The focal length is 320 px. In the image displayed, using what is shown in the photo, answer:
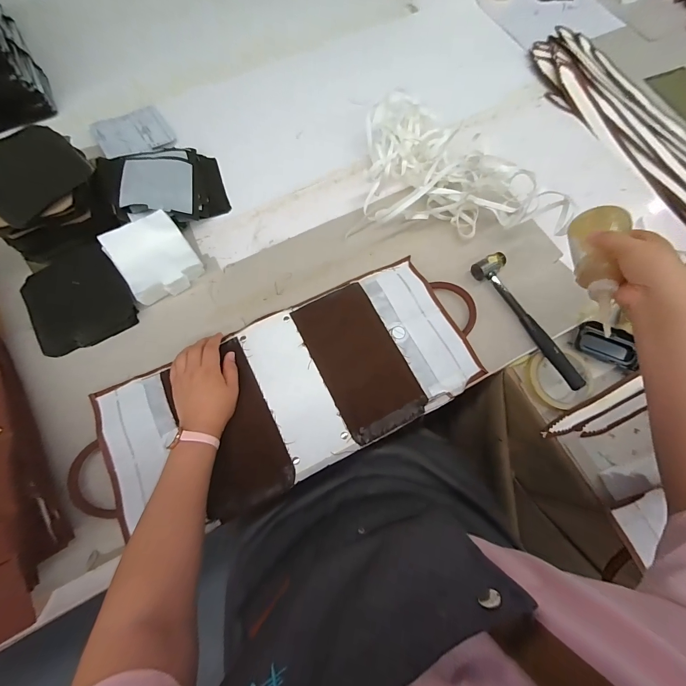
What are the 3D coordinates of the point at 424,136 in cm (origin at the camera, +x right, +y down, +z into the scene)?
(15.0, -37.8, 59.2)

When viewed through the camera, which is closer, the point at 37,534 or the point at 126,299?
the point at 37,534

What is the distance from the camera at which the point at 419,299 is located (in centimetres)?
51.9

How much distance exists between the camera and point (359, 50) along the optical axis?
2.102 ft

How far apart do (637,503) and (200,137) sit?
2.953 ft

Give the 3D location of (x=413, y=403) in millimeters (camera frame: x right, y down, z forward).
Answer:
(100, 87, 462)

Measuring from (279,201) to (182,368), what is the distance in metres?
0.345

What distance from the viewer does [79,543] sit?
0.415m

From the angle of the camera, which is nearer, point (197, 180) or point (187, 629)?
point (187, 629)

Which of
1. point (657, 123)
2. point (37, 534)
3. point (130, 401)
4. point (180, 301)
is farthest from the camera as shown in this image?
point (657, 123)

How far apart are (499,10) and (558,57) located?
0.237 metres

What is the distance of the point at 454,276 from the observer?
55.0cm

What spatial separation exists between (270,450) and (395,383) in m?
0.201

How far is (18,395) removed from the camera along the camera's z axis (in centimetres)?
45.0

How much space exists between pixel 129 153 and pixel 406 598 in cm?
76.7

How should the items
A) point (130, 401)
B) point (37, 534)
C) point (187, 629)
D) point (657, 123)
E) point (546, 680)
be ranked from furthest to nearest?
point (657, 123) > point (130, 401) > point (37, 534) > point (187, 629) > point (546, 680)

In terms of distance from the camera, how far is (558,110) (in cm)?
66.3

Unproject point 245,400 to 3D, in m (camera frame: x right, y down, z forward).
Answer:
(-0.141, 0.083, 0.466)

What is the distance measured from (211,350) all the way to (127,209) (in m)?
0.284

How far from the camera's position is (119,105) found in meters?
0.801

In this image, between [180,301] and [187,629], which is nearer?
[187,629]

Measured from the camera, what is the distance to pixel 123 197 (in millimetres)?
516

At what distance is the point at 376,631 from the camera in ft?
0.727
